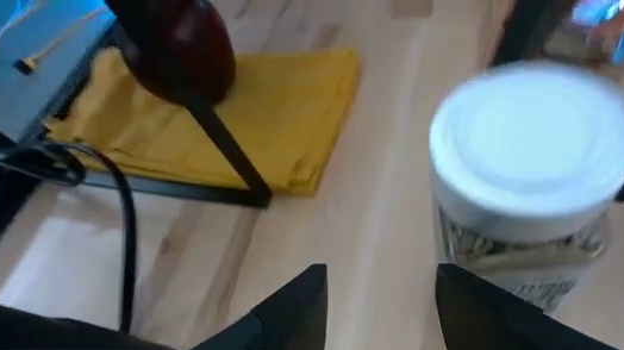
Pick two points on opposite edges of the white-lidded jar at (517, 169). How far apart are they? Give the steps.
Actual size ≈ 4.2 cm
Opposite edges: (429, 134), (608, 205)
Apparent size = √((608 − 429)² + (205 − 134)²) = 193 px
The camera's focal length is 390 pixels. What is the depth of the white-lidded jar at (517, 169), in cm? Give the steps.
Depth = focal length × actual size / apparent size = 390 × 4.2 / 193 = 8.5 cm
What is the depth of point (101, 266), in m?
0.241
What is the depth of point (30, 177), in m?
0.294
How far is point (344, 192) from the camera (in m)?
0.225
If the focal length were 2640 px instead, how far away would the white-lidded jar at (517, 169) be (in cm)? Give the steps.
Depth = focal length × actual size / apparent size = 2640 × 4.2 / 193 = 57.5 cm
